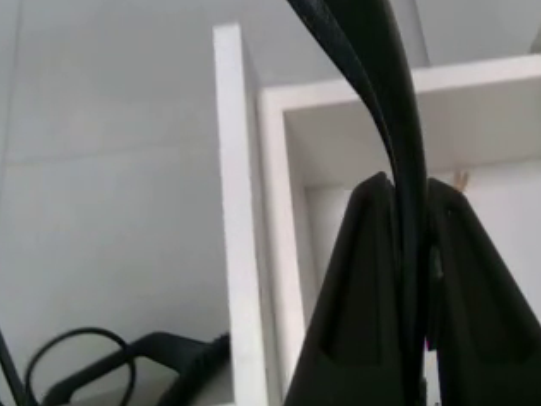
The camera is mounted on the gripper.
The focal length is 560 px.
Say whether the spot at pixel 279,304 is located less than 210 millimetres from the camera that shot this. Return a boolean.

false

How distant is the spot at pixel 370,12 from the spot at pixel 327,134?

Around 324 millimetres, point to point.

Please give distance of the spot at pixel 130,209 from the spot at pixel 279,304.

580 millimetres

